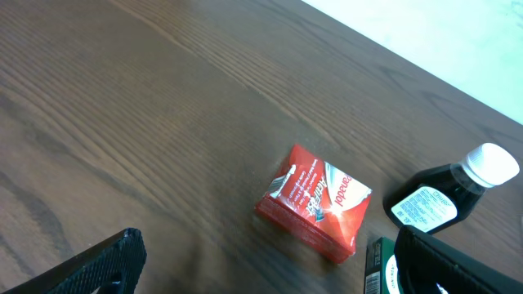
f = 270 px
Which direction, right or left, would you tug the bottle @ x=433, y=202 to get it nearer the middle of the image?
left
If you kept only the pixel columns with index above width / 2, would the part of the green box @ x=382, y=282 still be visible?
yes
